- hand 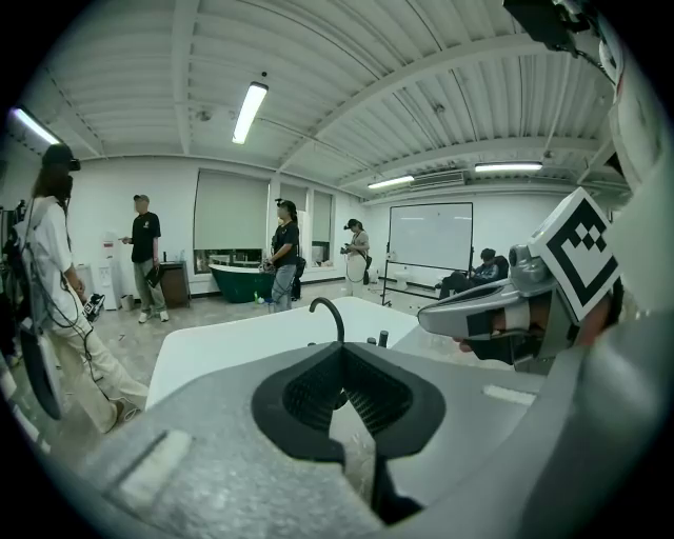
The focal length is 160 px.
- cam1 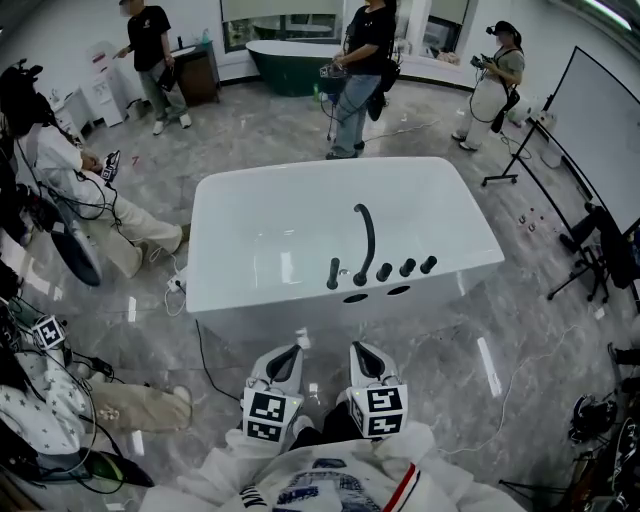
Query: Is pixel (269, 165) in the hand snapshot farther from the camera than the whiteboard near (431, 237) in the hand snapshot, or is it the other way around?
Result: Pixel (269, 165) in the hand snapshot
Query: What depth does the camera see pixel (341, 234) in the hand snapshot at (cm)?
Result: 465 cm
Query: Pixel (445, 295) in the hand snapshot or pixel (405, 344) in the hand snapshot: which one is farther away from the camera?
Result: Pixel (445, 295) in the hand snapshot
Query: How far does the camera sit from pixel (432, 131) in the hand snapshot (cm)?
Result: 173 cm
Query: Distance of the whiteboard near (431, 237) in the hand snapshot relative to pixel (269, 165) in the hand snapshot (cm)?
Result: 326 cm
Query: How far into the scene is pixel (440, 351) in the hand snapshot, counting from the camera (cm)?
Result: 150 cm
